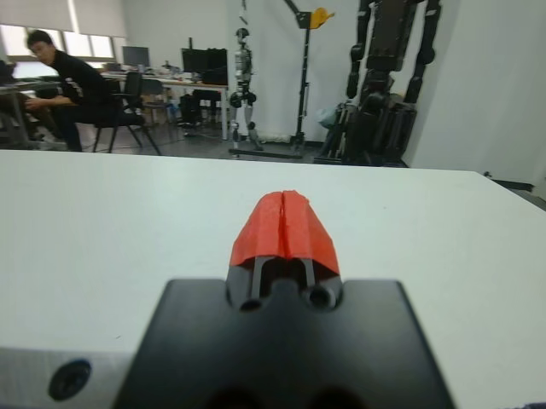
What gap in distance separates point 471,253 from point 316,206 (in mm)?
226

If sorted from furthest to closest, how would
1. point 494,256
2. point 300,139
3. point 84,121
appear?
point 300,139
point 84,121
point 494,256

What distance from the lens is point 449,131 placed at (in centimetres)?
236.3

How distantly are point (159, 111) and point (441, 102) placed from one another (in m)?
3.770

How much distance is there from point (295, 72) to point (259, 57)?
0.436 meters

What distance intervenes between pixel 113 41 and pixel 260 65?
2.680m

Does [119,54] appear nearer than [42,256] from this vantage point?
No

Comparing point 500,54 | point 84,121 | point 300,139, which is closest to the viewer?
point 500,54

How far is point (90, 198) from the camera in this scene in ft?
1.368

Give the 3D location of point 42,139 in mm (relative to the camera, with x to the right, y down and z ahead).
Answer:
(-2786, -941, 2910)

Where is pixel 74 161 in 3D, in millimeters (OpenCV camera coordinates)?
(-455, -129, 556)

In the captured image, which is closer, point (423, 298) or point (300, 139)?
point (423, 298)

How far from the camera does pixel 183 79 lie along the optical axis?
3.832 m

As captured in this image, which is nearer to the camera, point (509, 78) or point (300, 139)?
point (509, 78)

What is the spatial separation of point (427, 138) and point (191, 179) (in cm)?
258.1

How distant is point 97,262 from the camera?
0.933 feet

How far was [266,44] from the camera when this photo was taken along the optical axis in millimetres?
2819

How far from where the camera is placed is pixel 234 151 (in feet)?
9.393

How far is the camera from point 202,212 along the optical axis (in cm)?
39.4

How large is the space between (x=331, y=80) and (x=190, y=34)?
2.328 metres

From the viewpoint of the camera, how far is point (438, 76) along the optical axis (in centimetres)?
216.8

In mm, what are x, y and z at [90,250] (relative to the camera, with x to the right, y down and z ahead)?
(-227, 37, 300)

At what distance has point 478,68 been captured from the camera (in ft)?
6.850
